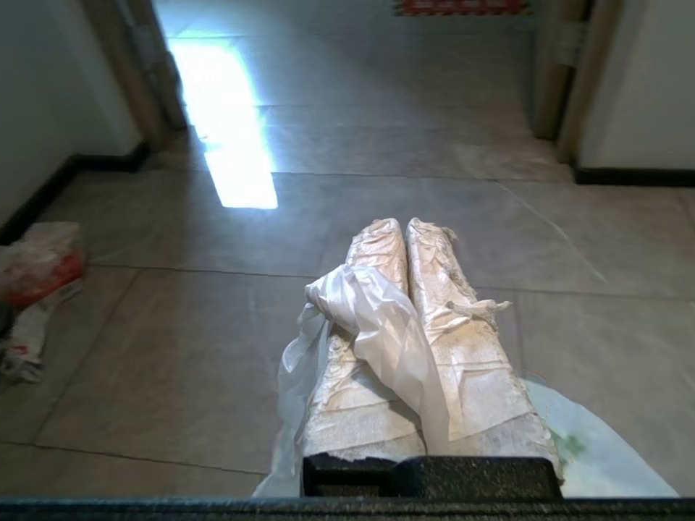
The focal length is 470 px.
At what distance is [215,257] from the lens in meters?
1.081

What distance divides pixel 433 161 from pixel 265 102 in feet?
2.192

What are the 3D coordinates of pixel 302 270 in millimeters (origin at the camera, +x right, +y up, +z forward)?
(-99, -22, 1031)

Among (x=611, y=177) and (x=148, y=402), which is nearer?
(x=148, y=402)

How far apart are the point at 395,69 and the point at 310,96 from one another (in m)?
0.350

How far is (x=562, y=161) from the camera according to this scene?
1225 mm

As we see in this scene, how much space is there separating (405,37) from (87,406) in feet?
5.737

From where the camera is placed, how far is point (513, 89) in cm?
153.4

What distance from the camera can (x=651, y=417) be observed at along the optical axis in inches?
28.89

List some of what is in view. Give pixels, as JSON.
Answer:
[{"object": "white trash bag", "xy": [375, 326]}]

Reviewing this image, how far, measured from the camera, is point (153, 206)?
1.240 metres

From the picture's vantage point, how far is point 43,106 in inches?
49.11

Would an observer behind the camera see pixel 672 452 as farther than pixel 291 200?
No

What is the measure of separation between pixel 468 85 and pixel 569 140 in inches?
20.02

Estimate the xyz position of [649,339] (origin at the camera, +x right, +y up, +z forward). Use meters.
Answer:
(0.554, -0.145, 0.835)

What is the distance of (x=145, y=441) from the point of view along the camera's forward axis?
78.7 cm

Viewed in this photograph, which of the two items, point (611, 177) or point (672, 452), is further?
point (611, 177)

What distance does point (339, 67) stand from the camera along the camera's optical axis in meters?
1.760
